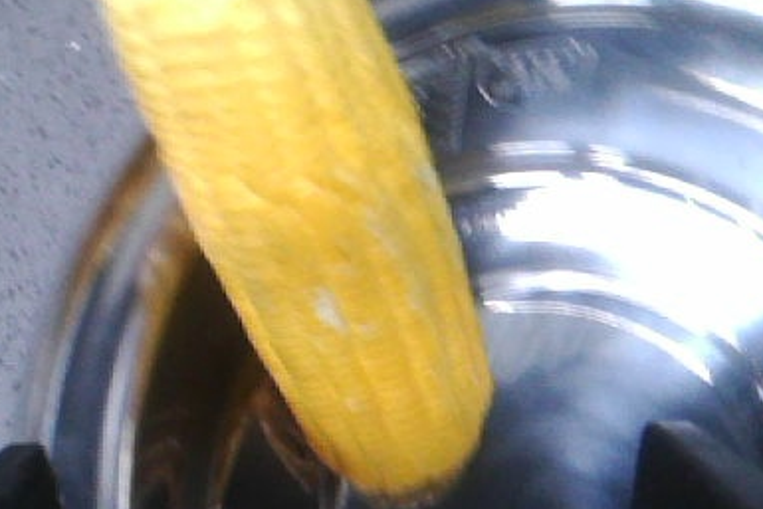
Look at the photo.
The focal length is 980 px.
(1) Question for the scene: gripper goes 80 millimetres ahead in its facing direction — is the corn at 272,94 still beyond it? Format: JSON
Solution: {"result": false}
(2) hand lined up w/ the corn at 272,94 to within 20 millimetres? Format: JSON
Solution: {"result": false}
